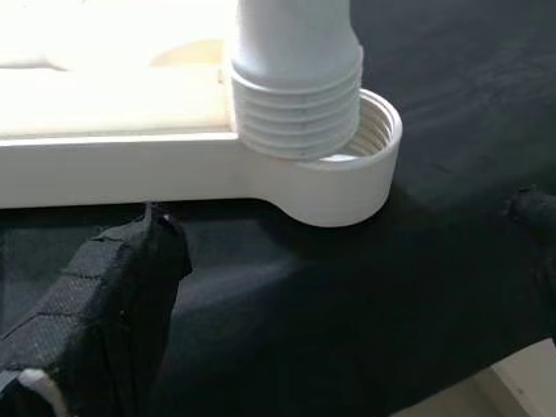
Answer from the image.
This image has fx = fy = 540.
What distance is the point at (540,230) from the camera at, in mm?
I'd say 93 mm.

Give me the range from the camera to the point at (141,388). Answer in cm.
8.4 cm.

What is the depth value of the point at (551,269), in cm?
Estimated at 8.9 cm.

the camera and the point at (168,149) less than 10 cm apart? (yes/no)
No.

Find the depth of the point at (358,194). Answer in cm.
Somewhere near 21.0 cm.

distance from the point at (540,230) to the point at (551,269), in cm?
Looks like 0.8 cm.

